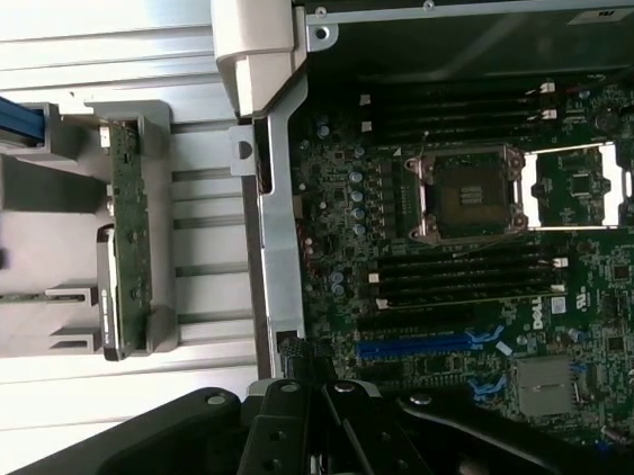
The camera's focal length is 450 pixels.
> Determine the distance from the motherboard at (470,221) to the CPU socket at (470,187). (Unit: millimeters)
My estimate is 27 mm.
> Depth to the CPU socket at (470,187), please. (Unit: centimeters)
Its depth is about 35.2 cm.
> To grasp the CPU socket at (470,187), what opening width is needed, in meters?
Approximately 0.081 m.
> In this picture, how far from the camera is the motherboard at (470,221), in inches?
The camera is 13.9 in from the motherboard at (470,221).
